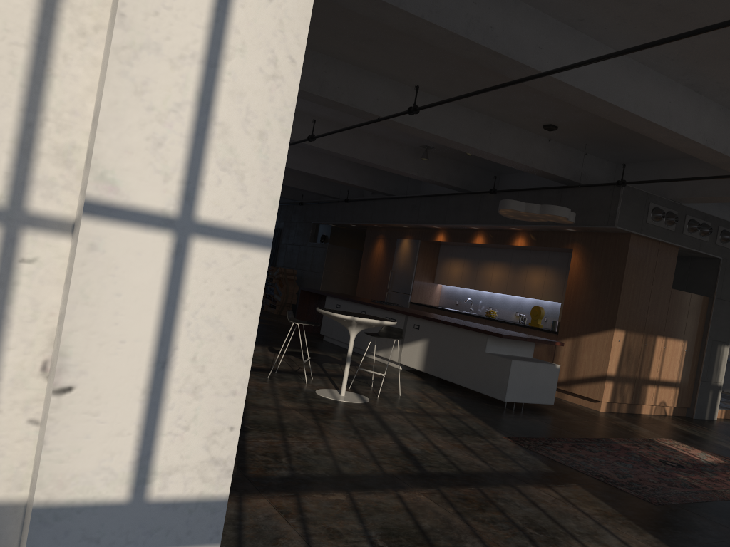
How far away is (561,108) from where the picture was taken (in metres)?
8.16

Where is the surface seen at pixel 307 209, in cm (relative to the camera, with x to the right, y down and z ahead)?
(-247, -229, 1848)

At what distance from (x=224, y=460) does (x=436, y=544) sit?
2.30 metres

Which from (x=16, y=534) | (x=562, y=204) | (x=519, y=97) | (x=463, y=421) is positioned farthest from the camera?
(x=562, y=204)

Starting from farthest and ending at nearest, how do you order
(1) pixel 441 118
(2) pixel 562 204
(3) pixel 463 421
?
(2) pixel 562 204 → (1) pixel 441 118 → (3) pixel 463 421

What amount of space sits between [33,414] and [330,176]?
13106mm

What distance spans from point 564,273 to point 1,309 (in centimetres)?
1054

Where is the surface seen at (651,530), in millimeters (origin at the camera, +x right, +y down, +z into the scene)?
(1767, 1660, 4297)

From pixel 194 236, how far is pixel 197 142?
203 mm

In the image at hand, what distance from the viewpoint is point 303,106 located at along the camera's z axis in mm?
10263

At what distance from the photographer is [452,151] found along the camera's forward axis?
38.2ft

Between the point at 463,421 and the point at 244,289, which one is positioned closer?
the point at 244,289

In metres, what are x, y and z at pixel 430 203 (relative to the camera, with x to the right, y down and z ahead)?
(0.81, -1.75, 13.12)

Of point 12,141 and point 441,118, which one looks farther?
point 441,118

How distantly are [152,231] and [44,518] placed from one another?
62 cm

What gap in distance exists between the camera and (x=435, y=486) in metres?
4.45

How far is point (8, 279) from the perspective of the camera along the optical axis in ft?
4.35

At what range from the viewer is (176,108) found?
1.34 meters

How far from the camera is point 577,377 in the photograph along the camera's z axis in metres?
9.87

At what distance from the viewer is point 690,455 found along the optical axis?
711 cm

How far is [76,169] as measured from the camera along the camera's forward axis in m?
1.37

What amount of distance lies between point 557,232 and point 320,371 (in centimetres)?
474
